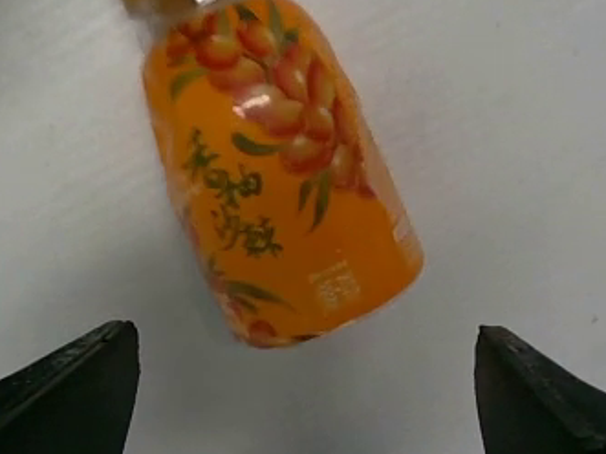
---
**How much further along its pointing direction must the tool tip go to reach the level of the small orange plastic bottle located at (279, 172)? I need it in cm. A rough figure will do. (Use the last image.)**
~5 cm.

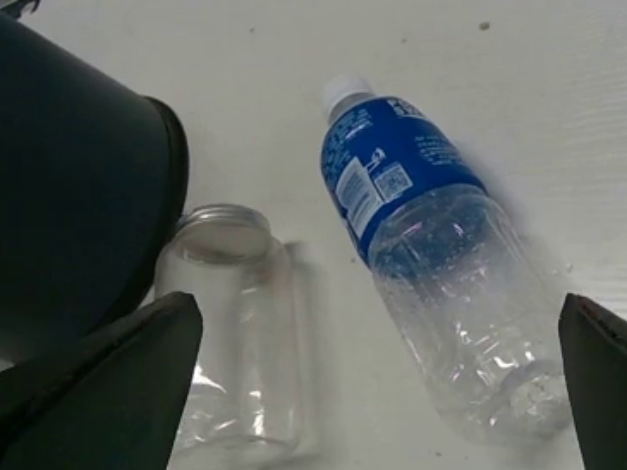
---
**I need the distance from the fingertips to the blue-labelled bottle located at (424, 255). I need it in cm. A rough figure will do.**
~14 cm.

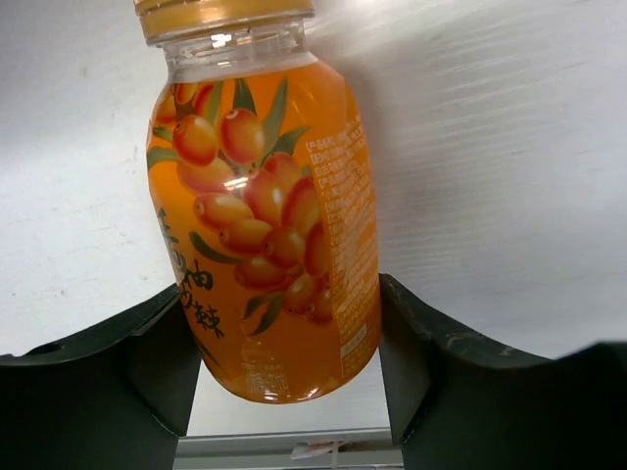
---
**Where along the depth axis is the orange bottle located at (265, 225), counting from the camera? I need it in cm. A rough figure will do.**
~9 cm.

